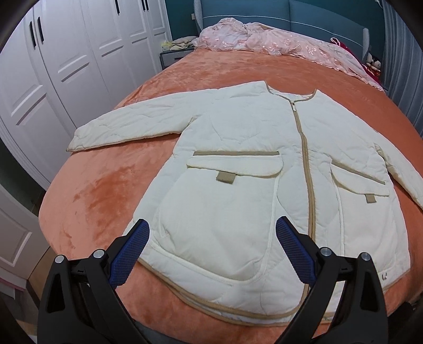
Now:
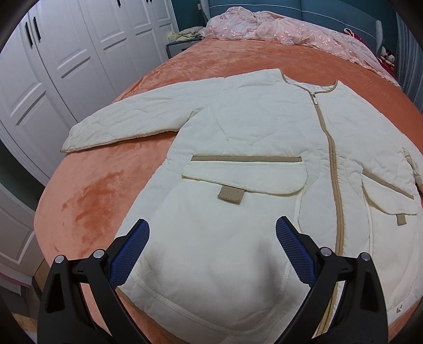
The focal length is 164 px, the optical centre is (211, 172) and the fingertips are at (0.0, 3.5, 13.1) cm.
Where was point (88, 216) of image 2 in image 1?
[103, 203]
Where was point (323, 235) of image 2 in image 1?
[297, 205]
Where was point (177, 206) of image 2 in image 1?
[185, 187]
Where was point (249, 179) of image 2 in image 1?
[239, 167]
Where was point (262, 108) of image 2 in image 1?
[248, 115]
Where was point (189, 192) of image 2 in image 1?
[194, 177]
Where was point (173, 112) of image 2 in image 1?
[175, 118]
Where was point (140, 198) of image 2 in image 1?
[152, 185]
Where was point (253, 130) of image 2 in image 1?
[242, 132]
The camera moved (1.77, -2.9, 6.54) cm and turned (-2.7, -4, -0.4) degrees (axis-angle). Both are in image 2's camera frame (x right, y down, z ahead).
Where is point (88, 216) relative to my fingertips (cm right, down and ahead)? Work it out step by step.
Match in image 1: (103, 203)
Lens distortion: too large to triangulate
Depth by eye ≈ 20.9 cm
Right of the camera ≈ -20.5 cm
Down from the camera ≈ 7.4 cm
From the fingertips = (right, down, depth) − fingertips = (-20.5, 7.4, 20.9) − (0.0, 3.5, 13.1) = (-20.5, 3.9, 7.8) cm
Between the fingers? no
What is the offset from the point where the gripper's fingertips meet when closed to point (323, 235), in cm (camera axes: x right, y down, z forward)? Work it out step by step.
Match in image 1: (297, 205)
Lens distortion: too large to triangulate
Depth by eye ≈ 14.0 cm
Right of the camera ≈ 12.5 cm
Down from the camera ≈ 7.0 cm
From the fingertips = (right, down, depth) − fingertips = (12.5, 7.0, 14.0) − (0.0, 3.5, 13.1) = (12.5, 3.5, 0.9) cm
Between the fingers? no
